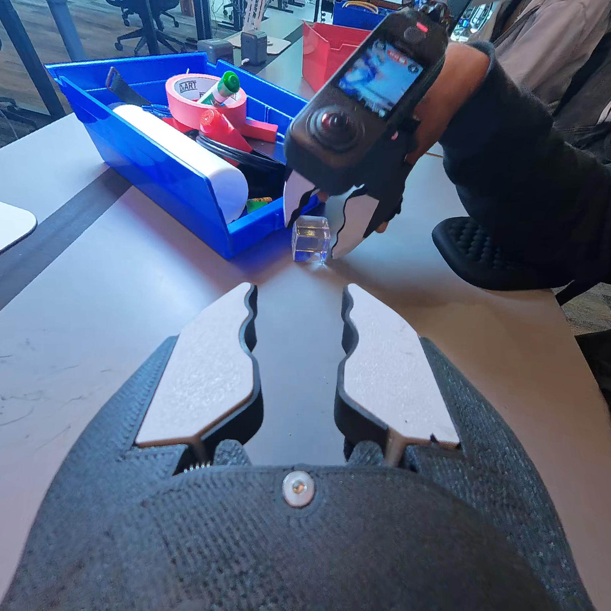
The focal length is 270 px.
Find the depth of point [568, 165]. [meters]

approx. 0.266 m

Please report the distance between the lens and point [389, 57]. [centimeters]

approx. 14.0 cm

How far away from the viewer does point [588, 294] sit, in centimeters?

approx. 154.2 cm

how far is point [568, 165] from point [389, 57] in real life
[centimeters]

approx. 24.7 cm

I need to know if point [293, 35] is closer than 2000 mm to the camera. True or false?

true

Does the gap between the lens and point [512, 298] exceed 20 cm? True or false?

true

